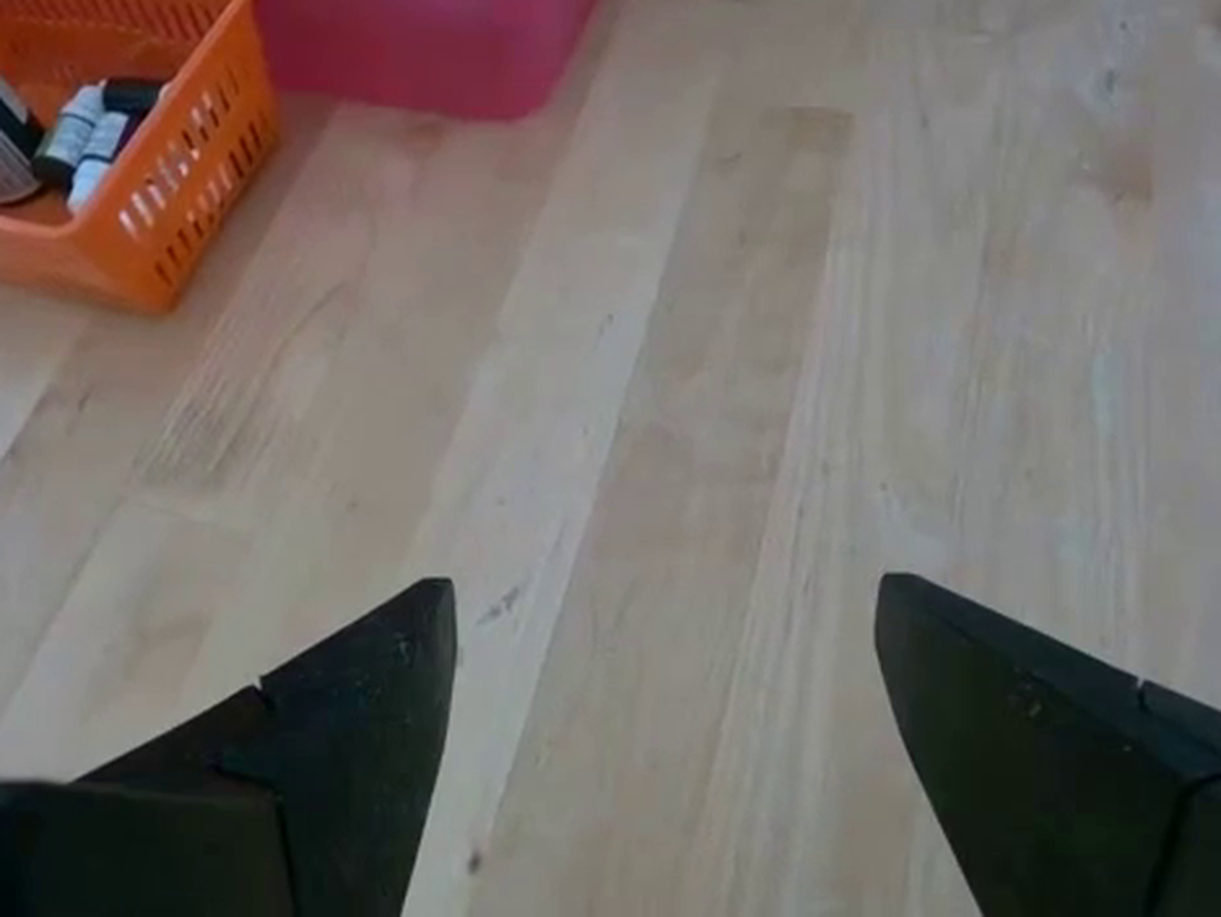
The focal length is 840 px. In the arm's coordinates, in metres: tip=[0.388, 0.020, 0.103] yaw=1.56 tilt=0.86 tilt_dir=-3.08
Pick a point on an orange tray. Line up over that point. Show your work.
Orange tray: pixel (66, 35)
Spot straight below the gripper: (664, 752)
Offset right in the image ~ -0.213 m
Offset up in the image ~ 0.255 m
Image right, in the arm's axes = (cos(yaw), sin(yaw)) = (cos(1.56), sin(1.56)) = (0.011, 1.000)
Image up, in the arm's axes = (-sin(yaw), cos(yaw)) = (-1.000, 0.011)
Move = offset right * image right + offset up * image up = -0.213 * (0.011, 1.000) + 0.255 * (-1.000, 0.011) = (-0.257, -0.210) m
New position = tip + move = (0.388, 0.020) + (-0.257, -0.210) = (0.131, -0.190) m
Distance to move = sqrt((-0.257)**2 + (-0.210)**2) = 0.332 m
Lined up before moving (within 0.02 m)? 0.332 >= 0.02, so no
